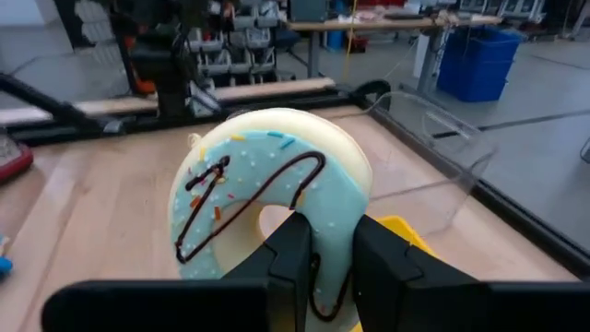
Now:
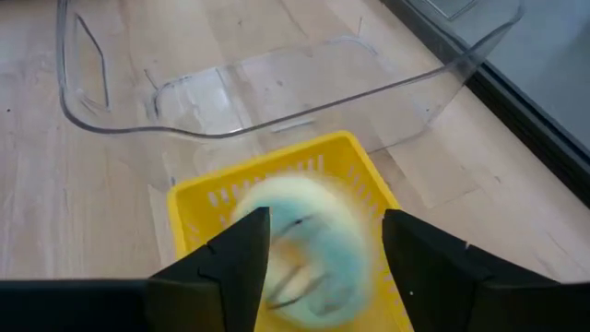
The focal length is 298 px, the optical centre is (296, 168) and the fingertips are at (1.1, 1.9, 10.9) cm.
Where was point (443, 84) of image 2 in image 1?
[453, 193]
